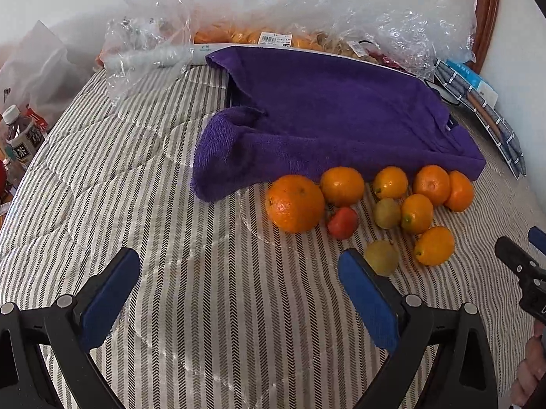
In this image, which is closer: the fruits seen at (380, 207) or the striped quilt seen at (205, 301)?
From the camera's viewpoint, the closer of the fruits seen at (380, 207) and the striped quilt seen at (205, 301) is the striped quilt.
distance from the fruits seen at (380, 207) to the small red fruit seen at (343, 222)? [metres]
A string stretched from the fruits seen at (380, 207) to the small red fruit seen at (343, 222) would measure 0.040 m.
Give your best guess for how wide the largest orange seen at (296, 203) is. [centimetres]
The span of the largest orange seen at (296, 203) from edge to edge is 4.1 cm.
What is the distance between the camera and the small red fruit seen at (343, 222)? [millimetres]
The z-distance from the camera to the small red fruit seen at (343, 222) is 152 mm.
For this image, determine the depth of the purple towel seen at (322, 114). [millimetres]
The range from the camera to the purple towel seen at (322, 114) is 253 mm.
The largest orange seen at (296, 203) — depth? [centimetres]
Relative to the camera, the largest orange seen at (296, 203) sits at a depth of 14.9 cm.
